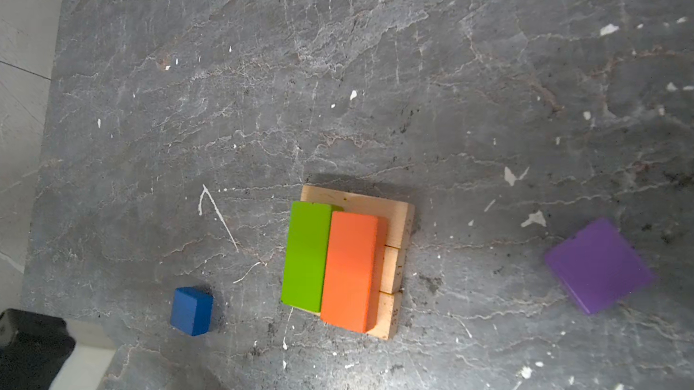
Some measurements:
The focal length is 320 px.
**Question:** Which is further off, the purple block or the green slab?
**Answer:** The green slab

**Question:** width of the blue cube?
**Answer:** 3.3 centimetres

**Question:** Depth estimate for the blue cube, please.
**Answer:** 25.6 centimetres

